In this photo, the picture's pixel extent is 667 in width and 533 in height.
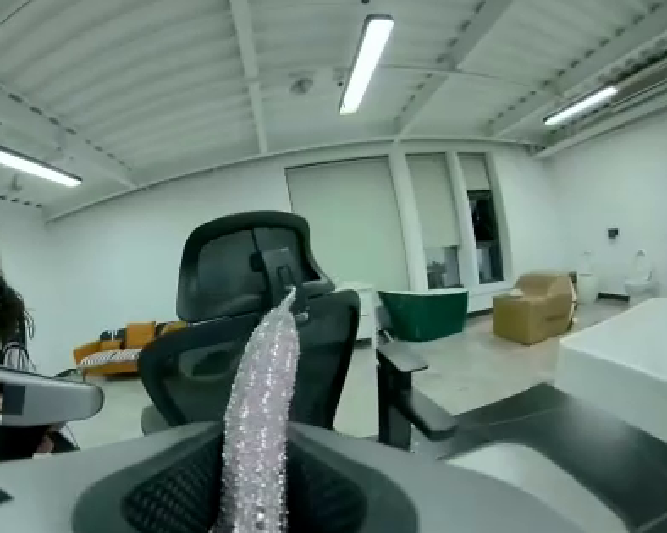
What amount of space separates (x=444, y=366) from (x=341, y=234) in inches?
83.60

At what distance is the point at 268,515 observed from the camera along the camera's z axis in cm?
6.0

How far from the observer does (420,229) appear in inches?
153.31

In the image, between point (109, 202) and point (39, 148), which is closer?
point (39, 148)

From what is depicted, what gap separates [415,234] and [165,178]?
3.61 metres

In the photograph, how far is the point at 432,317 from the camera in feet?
10.47

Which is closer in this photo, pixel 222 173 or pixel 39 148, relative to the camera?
pixel 39 148

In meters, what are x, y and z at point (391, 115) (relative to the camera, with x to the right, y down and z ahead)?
(0.856, -2.006, 3.353)

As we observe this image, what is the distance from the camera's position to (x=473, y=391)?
1.85 meters

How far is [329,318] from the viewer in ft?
1.89

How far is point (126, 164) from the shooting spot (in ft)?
8.46

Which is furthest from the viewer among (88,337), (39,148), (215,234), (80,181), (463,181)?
(463,181)

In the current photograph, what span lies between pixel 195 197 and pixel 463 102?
3760 millimetres

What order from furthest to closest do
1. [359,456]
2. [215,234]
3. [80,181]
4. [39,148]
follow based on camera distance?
[80,181], [39,148], [215,234], [359,456]

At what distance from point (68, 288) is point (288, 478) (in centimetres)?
463.5

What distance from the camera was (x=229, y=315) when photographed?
0.40m

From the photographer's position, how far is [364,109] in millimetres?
3063

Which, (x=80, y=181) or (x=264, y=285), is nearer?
(x=264, y=285)

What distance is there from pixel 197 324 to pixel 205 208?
10.786 feet

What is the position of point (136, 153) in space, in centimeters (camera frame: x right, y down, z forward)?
(-230.8, -151.4, 244.2)

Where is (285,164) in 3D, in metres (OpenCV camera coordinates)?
(-0.618, -1.429, 3.465)

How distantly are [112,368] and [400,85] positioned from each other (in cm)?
489.8

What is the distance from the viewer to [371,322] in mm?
3291
